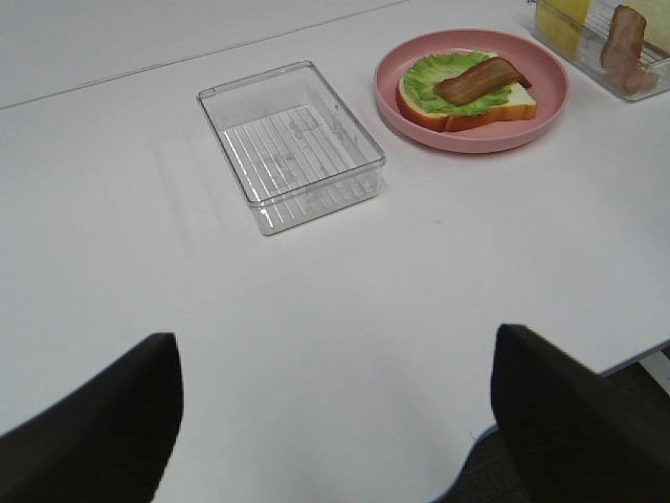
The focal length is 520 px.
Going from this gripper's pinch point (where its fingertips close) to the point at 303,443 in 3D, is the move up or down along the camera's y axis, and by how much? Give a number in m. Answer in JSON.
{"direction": "down", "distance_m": 0.114}

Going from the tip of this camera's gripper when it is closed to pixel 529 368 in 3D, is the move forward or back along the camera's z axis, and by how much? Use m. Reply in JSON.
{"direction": "back", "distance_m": 0.020}

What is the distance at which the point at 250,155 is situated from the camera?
552 millimetres

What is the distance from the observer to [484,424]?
0.353 m

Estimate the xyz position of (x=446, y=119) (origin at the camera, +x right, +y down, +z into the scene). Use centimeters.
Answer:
(11.9, -11.4, 54.2)

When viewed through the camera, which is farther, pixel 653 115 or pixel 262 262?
pixel 653 115

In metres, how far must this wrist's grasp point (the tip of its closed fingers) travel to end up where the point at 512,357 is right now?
0.040

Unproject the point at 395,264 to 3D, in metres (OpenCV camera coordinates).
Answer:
(0.054, 0.031, 0.447)

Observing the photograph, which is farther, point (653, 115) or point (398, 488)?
point (653, 115)

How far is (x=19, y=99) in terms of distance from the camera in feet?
2.109

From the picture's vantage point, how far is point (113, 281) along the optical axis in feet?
1.477

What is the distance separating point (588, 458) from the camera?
0.081 m

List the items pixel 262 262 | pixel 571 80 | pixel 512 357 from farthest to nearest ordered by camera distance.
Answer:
1. pixel 571 80
2. pixel 262 262
3. pixel 512 357

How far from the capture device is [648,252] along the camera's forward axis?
442mm

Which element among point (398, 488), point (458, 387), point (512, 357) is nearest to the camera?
point (512, 357)

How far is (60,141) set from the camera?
58.3 centimetres

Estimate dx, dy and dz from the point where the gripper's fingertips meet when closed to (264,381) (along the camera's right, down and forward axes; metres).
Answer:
(-0.051, 0.081, 0.261)

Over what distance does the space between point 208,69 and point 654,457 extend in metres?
0.673

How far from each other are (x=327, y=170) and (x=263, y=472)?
29.3 cm

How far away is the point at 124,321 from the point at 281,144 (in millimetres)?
246

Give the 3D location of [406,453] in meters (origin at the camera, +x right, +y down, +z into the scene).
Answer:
(0.049, 0.148, 0.343)

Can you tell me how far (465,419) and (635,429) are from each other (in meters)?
0.302

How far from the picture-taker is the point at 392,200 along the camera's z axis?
0.498m

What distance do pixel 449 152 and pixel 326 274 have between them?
198 mm

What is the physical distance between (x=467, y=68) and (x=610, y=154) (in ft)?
0.580

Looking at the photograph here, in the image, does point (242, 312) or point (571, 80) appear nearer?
point (242, 312)

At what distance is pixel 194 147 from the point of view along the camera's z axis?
56.6cm
